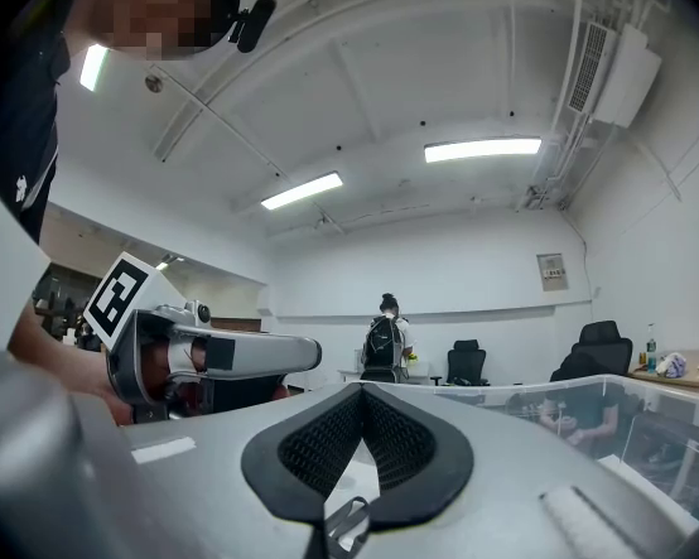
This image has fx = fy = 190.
Estimate, in the real 3D scene, the distance from the spot at pixel 480,226 to the spot at pixel 468,155. Answer: ~1.5 metres
Report the depth value at the spot at pixel 480,226. Answer: ~2.6 metres
Given 2 metres, is the spot at pixel 247,193 nearer the camera than that? Answer yes or no. Answer: no
Range to the spot at pixel 473,284? Answer: ~2.5 metres
Figure out whether the spot at pixel 385,143 or the spot at pixel 408,168 is nearer the camera. Answer: the spot at pixel 385,143
